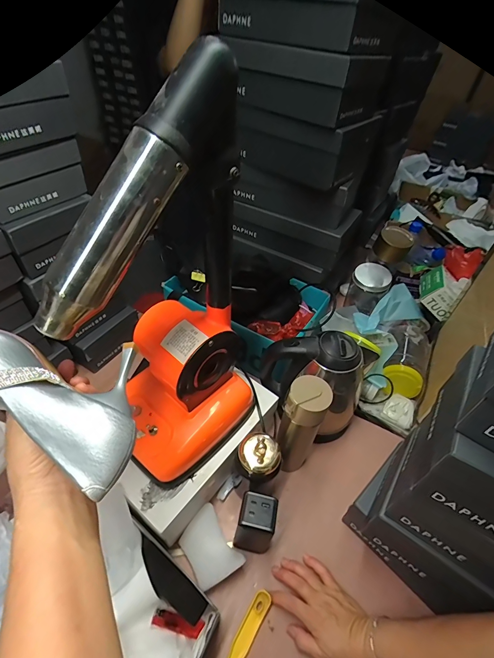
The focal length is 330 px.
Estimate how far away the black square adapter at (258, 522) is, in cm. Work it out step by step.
Edges: (263, 494), (250, 551)
Real span ≈ 9.3 cm
Apparent span = √((263 - 250)² + (551 - 494)²) = 58 px
Depth = focal length × real span / apparent span = 330 × 9.3 / 58 = 52.9 cm
